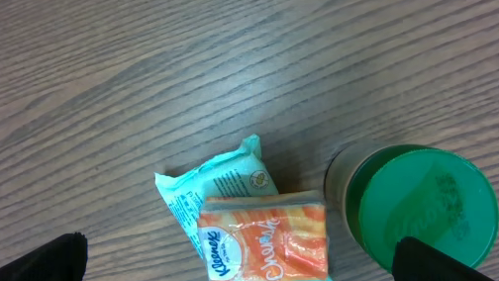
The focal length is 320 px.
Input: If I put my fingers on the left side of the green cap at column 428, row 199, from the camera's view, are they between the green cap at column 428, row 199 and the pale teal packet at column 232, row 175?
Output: yes
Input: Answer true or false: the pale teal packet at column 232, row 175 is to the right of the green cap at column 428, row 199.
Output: false
